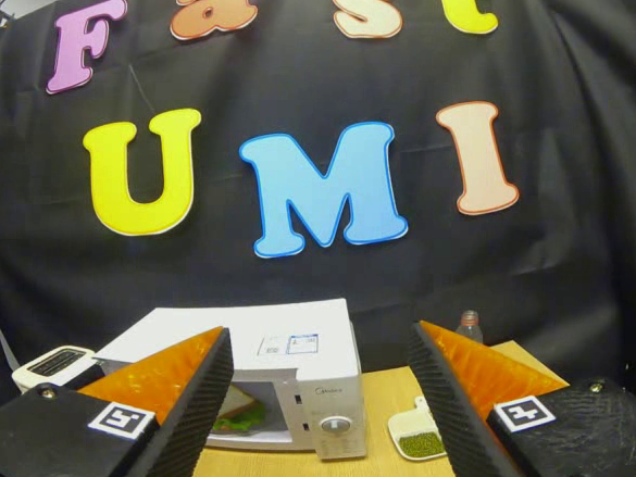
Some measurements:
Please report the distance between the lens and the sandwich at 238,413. 56.5 cm
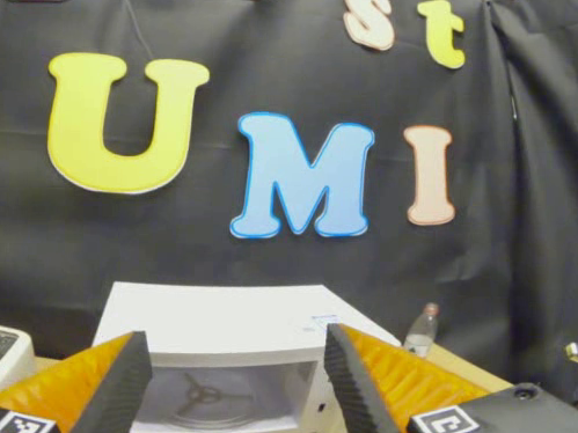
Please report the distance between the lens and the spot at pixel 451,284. 104.5 cm
